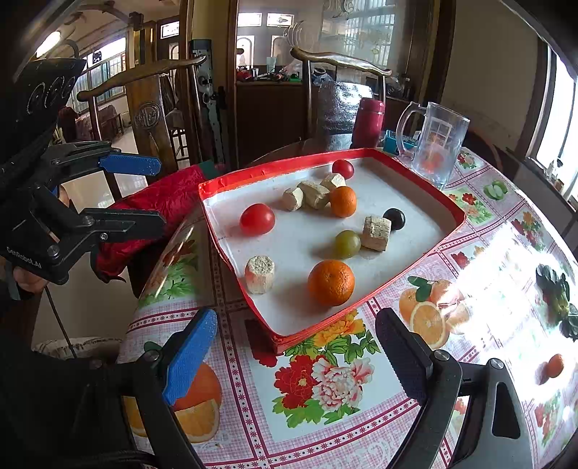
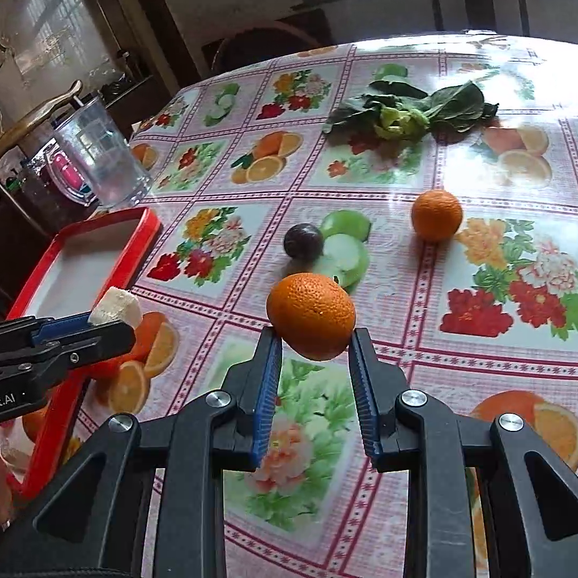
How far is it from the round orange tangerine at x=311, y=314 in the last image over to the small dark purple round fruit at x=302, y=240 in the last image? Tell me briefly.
Close to 4.3in.
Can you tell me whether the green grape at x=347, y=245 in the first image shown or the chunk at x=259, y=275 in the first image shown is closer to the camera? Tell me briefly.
Looks like the chunk.
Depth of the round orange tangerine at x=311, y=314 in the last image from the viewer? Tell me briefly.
About 4.5in from the camera.
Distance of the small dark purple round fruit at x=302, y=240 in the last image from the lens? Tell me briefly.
Somewhere near 8.6in.
